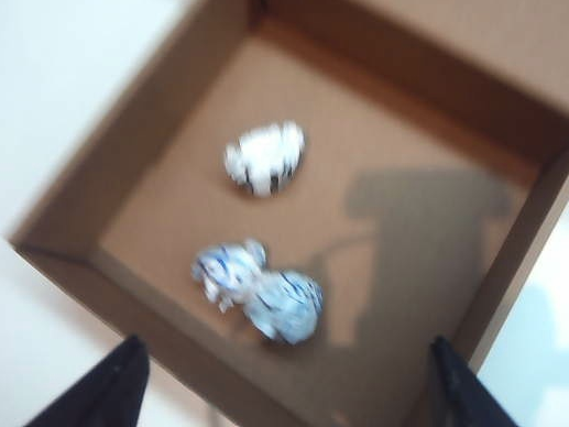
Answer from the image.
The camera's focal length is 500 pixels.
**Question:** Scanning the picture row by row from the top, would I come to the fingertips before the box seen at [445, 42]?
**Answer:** no

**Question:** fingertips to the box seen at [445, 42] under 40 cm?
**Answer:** yes

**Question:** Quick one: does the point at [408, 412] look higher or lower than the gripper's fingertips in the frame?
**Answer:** lower

